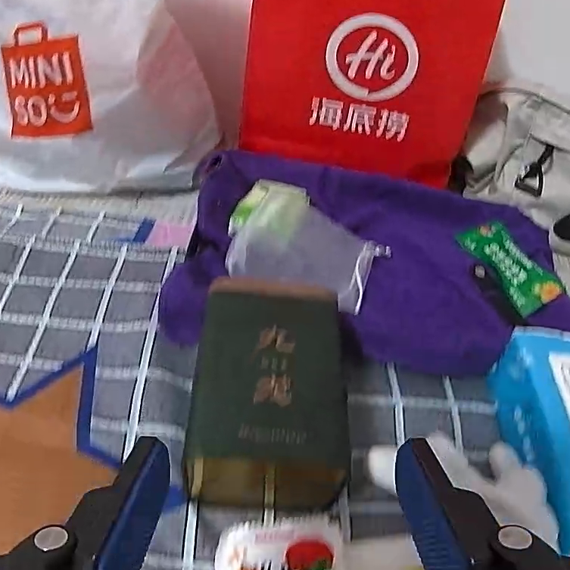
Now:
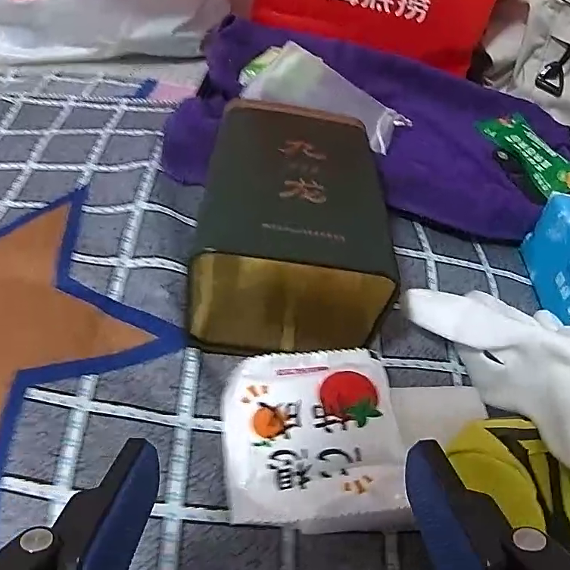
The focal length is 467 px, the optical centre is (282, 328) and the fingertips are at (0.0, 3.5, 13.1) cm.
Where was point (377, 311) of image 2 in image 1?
[339, 481]
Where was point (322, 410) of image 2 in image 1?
out of view
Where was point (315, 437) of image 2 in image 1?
out of view
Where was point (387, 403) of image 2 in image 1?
[339, 561]
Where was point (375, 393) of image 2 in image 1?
[331, 554]
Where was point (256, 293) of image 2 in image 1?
[240, 468]
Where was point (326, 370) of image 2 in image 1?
[292, 537]
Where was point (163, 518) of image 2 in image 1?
out of view
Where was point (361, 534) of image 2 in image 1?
out of view
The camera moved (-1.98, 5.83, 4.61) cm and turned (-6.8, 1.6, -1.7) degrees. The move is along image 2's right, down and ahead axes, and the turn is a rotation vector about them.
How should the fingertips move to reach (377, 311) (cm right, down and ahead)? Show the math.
Same point in image 1: (339, 481)
Lens distortion: too large to triangulate
Depth ≈ 18.3 cm
Right of the camera = (x - centre x) · depth / focal length = (377 - 282) · 18.3 / 467 = 3.7 cm
Down from the camera = (y - centre y) · depth / focal length = (311 - 328) · 18.3 / 467 = -0.7 cm
From the fingertips = (right, down, depth) - fingertips = (3.7, -0.7, 18.3) - (0.0, 3.5, 13.1) = (3.7, -4.2, 5.2) cm
Between the fingers? no
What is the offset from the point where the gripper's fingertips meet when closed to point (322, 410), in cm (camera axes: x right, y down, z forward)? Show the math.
Same point in image 1: out of view, so can't triangulate
Depth ≈ 15.8 cm
Right of the camera = (x - centre x) · depth / focal length = (322 - 282) · 15.8 / 467 = 1.4 cm
Down from the camera = (y - centre y) · depth / focal length = (410 - 328) · 15.8 / 467 = 2.8 cm
From the fingertips = (right, down, depth) - fingertips = (1.4, 2.8, 15.8) - (0.0, 3.5, 13.1) = (1.4, -0.7, 2.7) cm
Between the fingers? no
